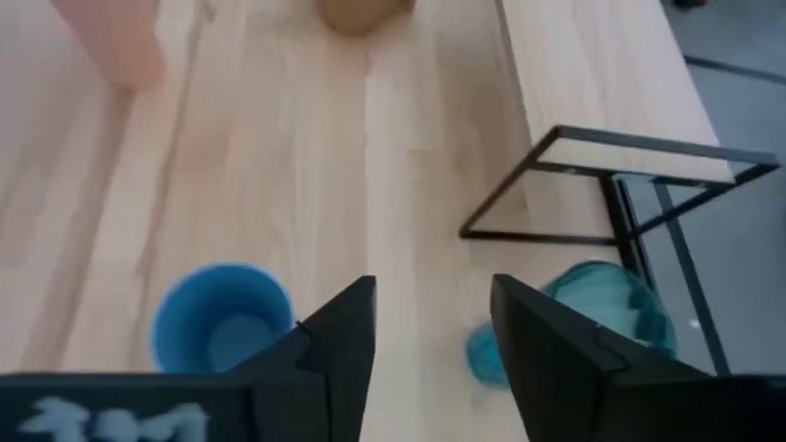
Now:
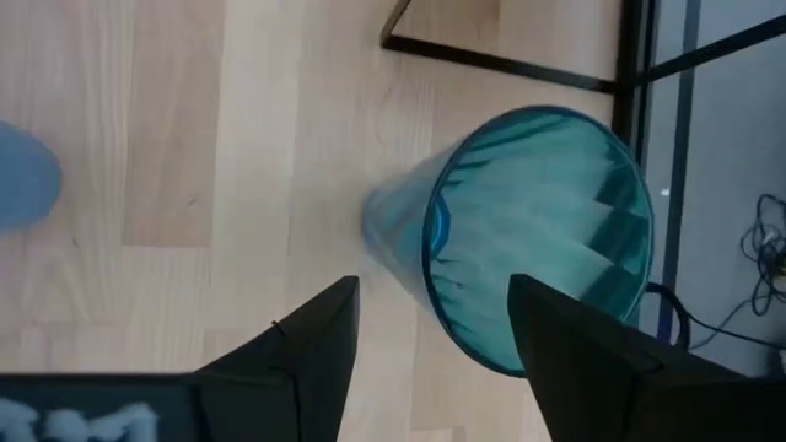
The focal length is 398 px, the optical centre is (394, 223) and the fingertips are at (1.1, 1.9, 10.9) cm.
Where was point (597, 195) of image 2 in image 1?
[631, 305]
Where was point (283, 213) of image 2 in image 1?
[414, 358]
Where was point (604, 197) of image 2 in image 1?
[632, 305]
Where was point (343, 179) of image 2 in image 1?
[450, 330]
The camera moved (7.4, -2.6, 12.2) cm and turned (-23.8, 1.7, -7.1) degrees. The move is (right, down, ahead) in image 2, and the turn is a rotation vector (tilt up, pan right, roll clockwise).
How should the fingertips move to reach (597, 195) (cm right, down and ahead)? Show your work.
Match in image 1: (631, 305)
Lens distortion: small, but the parallax is too slight for a reliable depth
Estimated depth ≈ 15.0 cm
Right of the camera = (x − centre x) × depth / focal length = (597 − 394) × 15.0 / 398 = 7.7 cm
Down from the camera = (y − centre y) × depth / focal length = (195 − 223) × 15.0 / 398 = -1.1 cm
Offset = (right, down, depth) − fingertips = (7.7, -1.1, 15.0) − (1.1, 1.9, 10.9) = (6.6, -3.0, 4.1) cm
Between the fingers? no
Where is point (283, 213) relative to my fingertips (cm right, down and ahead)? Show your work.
Match in image 1: (414, 358)
Lens distortion: small
Corrected for the turn = (414, 358) rotated by (23.8, -1.7, 7.1) degrees = (395, 189)
Parallax in x = 395 − 283 = 112 px
Pixels from centre = 395 − 394 = 1 px
Depth = (focal length × move right − pixels from centre × move ahead) / parallax = (398 × 7.4 − 1 × 12.2) / 112 = (2945.2 − 12.2) / 112 = 2933 / 112 = 26.2 cm
Right of the camera = (x − centre x) × depth / focal length = (283 − 394) × 26.2 / 398 = -7.3 cm
Down from the camera = (y − centre y) × depth / focal length = (213 − 223) × 26.2 / 398 = -0.7 cm
Offset = (right, down, depth) − fingertips = (-7.3, -0.7, 26.2) − (1.1, 1.9, 10.9) = (-8.4, -2.6, 15.3) cm
Between the fingers? no
